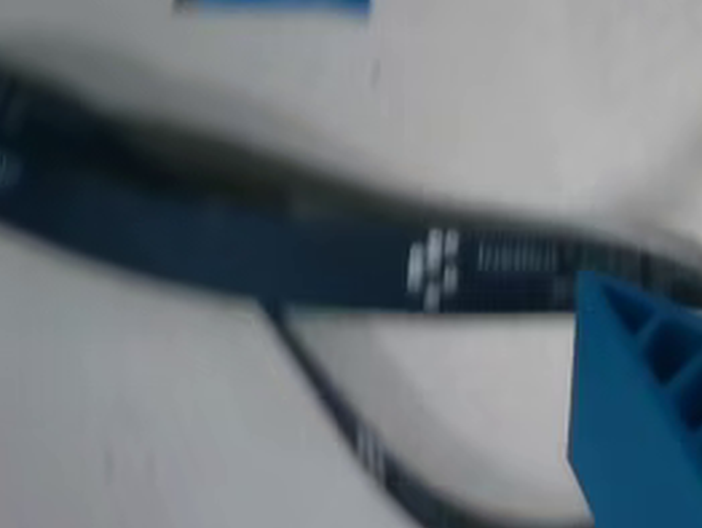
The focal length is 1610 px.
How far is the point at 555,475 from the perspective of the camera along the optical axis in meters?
0.369

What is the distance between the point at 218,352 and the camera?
0.353 metres

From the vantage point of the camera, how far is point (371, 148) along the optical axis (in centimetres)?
33.9

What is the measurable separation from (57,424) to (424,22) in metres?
0.120

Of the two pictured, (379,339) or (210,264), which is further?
(379,339)

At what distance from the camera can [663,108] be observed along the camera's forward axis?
1.114ft

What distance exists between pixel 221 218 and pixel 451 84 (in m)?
0.056

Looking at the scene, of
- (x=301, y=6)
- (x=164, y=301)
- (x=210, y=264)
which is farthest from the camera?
(x=164, y=301)

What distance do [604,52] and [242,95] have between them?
74 mm

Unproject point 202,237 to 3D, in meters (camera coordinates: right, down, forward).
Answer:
(-0.030, -0.005, 0.322)

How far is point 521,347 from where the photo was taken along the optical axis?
14.05 inches

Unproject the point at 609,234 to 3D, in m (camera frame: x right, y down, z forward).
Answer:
(0.055, -0.006, 0.349)

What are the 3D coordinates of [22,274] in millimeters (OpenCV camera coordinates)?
(-70, 2, 344)

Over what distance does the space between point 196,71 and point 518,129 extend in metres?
0.068

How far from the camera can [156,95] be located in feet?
1.089

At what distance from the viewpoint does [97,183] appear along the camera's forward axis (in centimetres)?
32.2

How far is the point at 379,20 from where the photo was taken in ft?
1.080

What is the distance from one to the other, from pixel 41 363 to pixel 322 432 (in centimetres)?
6.5

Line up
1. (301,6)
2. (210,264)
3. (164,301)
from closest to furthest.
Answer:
(301,6) < (210,264) < (164,301)

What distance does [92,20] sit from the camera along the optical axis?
0.326m

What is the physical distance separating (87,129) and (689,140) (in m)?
0.125
